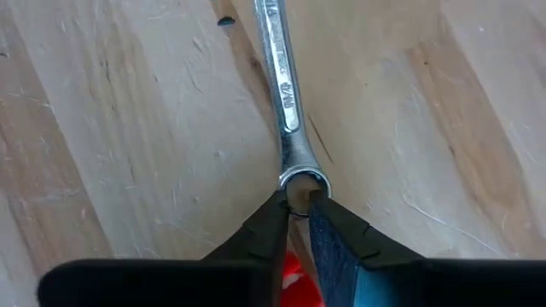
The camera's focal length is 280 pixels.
**Question:** Let me know the depth of the wrench at pixel (x=286, y=94). Spell it out.
**Answer:** Eleven centimetres.

**Question:** How far away from the viewer does the spot at pixel (x=61, y=257) sit? Spell it out.
**Answer:** Eleven centimetres.

**Question:** What's the distance to the spot at pixel (x=507, y=232) from the camera position? Spell it out.
**Answer:** Twelve centimetres.

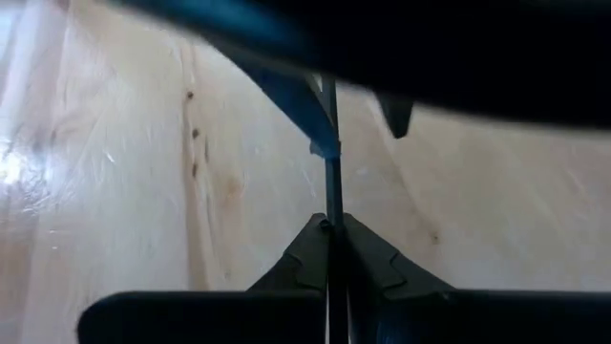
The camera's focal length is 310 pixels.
**Question:** Let me know the depth of the spot at pixel (x=21, y=130). Spell it out.
**Answer:** Twenty centimetres.

**Question:** How far away from the viewer does the spot at pixel (x=14, y=197) sit? Spell it out.
**Answer:** Eighteen centimetres.

**Question:** What's the distance to the spot at pixel (x=232, y=193) from the camera position? Spell it out.
**Answer:** Fifteen centimetres.

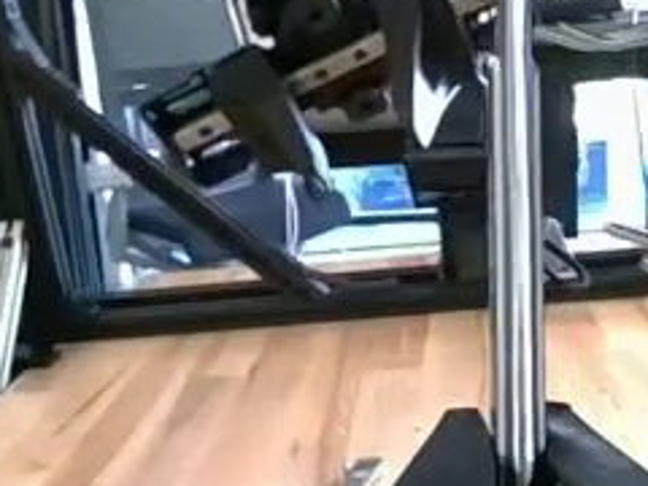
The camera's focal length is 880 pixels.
**Question:** Let me know the depth of the spot at pixel (x=4, y=433). Spell it out.
**Answer:** Sixty centimetres.

**Question:** How far away from the viewer does the spot at pixel (x=411, y=139) sit? Spell it out.
**Answer:** Thirty-five centimetres.

**Question:** What's the distance to the spot at pixel (x=95, y=406) from the camera position? Spell it out.
**Answer:** Sixty-three centimetres.

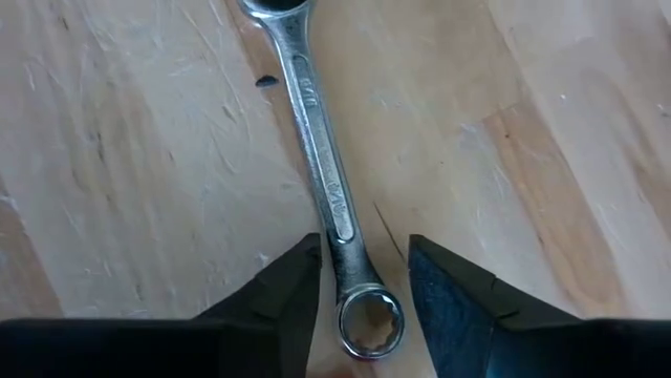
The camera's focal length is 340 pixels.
**Question:** Let me know the depth of the slim silver wrench at pixel (x=319, y=158). Spell it out.
**Answer:** Eleven centimetres.

**Question:** How far away from the viewer does the spot at pixel (x=467, y=353) sit? Spell it out.
**Answer:** Seven centimetres.

**Question:** What's the distance to the wooden table at pixel (x=125, y=189) from the camera position? Spell it out.
**Answer:** Ten centimetres.

